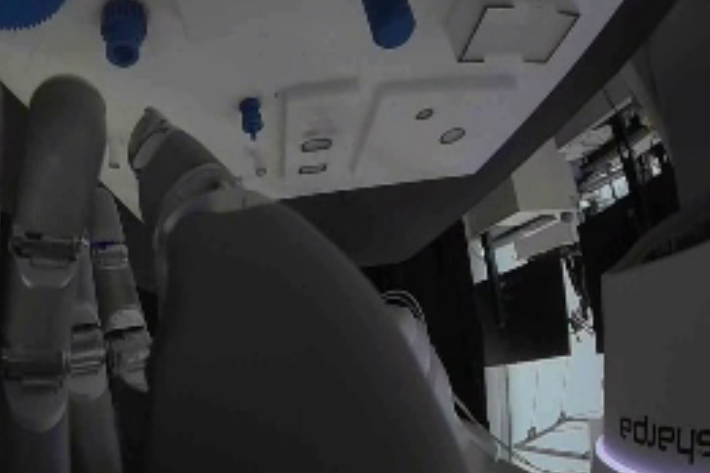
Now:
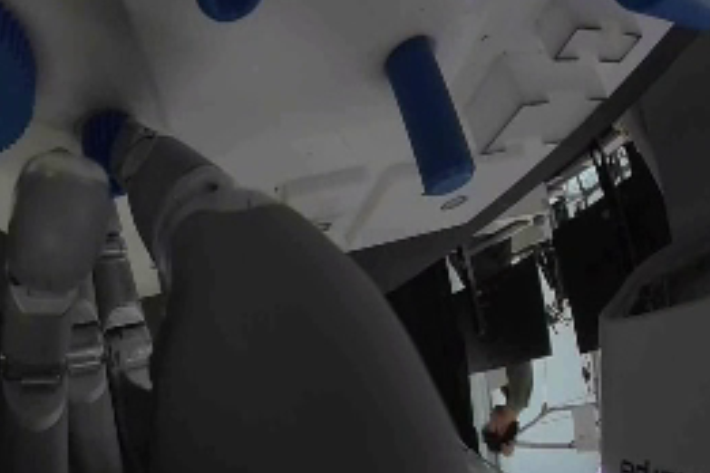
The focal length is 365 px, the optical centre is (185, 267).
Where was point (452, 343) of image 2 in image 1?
[470, 332]
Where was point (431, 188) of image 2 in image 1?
[380, 35]
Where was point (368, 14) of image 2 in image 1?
out of view
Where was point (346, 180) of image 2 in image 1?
[340, 89]
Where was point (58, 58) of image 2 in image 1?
out of view
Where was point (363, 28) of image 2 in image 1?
out of view
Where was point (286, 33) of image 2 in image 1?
out of view
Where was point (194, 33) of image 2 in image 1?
out of view
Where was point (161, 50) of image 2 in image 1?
out of view
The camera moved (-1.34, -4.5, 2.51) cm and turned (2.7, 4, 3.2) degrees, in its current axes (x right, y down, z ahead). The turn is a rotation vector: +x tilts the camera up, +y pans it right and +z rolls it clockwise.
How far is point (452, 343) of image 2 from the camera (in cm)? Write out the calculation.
In image 1: (470, 332)
Lens distortion: too large to triangulate
Estimated depth ≈ 125.5 cm
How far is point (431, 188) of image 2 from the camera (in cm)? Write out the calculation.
In image 1: (380, 35)
Lens distortion: too large to triangulate
Estimated depth ≈ 8.9 cm
